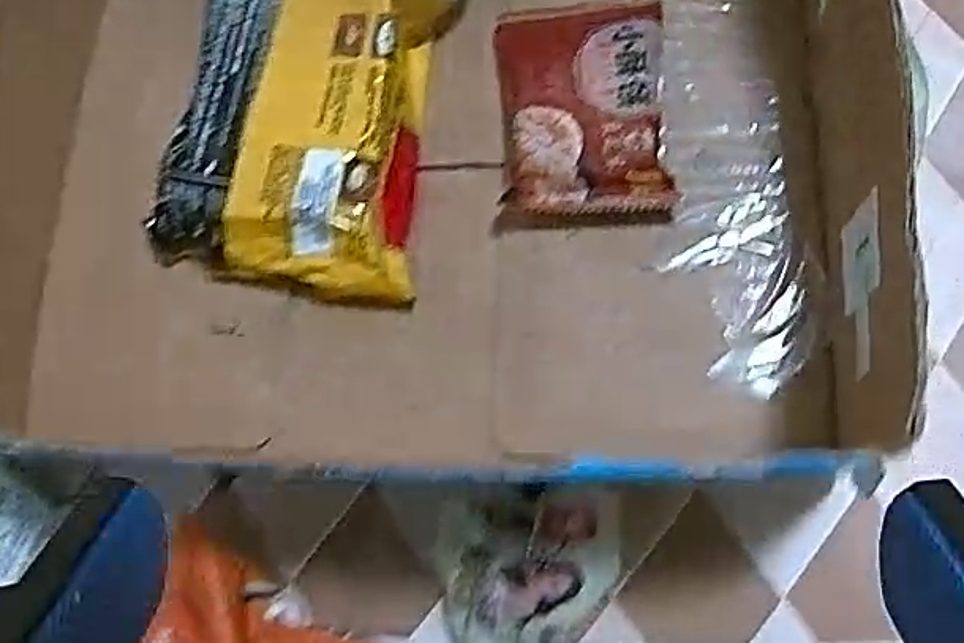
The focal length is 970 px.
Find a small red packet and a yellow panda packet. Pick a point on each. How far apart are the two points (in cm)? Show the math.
Small red packet: at (574, 71), depth: about 37.5 cm
Yellow panda packet: at (329, 150), depth: about 35.3 cm
Gap in the image plane: about 9.7 cm
Depth gap = 37.5 - 35.3 = 2.2 cm
Straight-line distance = sqrt(gap in the image plane^2 + depth gap^2) = sqrt(9.7^2 + 2.2^2) = 9.9 cm
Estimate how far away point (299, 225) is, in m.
0.350
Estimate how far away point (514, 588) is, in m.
0.334
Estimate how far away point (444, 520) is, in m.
0.347
